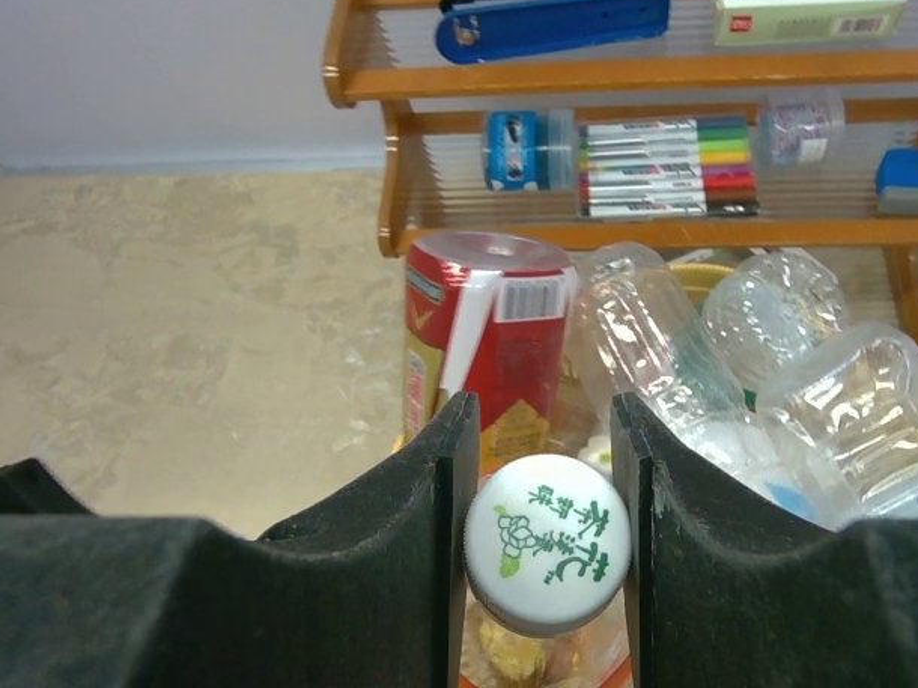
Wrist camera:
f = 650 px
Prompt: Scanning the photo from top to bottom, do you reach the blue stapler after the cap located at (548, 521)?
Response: no

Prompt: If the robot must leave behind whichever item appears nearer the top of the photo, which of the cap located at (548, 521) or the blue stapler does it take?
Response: the cap

